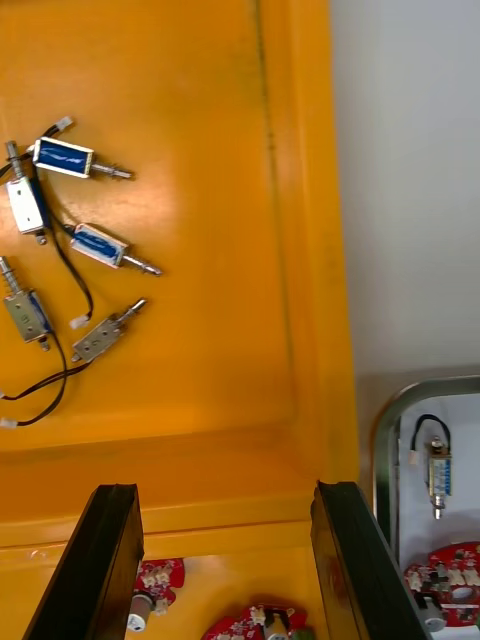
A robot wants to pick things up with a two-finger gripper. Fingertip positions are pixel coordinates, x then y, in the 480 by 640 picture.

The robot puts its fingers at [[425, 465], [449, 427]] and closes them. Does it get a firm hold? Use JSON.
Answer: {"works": false, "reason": "finger_hits_object"}

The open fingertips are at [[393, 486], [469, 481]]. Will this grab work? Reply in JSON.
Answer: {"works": true}

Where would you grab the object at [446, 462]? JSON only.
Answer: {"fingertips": [[404, 478], [456, 478]]}

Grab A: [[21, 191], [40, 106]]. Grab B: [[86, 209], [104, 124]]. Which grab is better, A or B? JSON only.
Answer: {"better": "B", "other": "slips"}

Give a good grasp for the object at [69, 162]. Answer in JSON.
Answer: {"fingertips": [[81, 198], [95, 132]]}

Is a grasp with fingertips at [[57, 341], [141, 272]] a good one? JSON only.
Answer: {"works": false, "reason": "slips"}

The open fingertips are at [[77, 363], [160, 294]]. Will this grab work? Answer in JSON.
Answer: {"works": true}

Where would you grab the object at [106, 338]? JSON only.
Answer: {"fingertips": [[95, 304], [134, 348]]}

